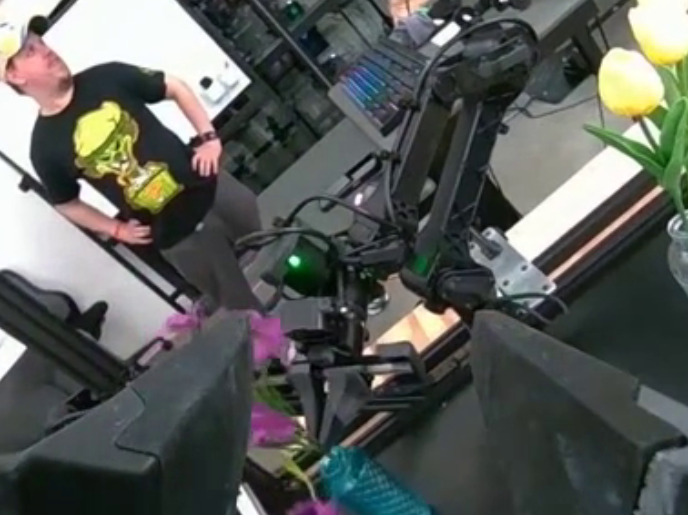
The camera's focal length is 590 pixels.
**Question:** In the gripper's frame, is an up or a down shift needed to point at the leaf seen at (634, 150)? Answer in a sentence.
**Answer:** Shift down.

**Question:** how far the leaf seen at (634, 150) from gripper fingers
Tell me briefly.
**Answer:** 390 mm from the fingertips.

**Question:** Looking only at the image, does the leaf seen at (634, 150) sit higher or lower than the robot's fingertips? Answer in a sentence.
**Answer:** In the image, the leaf seen at (634, 150) appears higher than the robot's fingertips.

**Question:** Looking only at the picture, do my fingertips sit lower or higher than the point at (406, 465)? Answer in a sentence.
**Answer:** In the picture, the fingertips appear higher than the point at (406, 465).

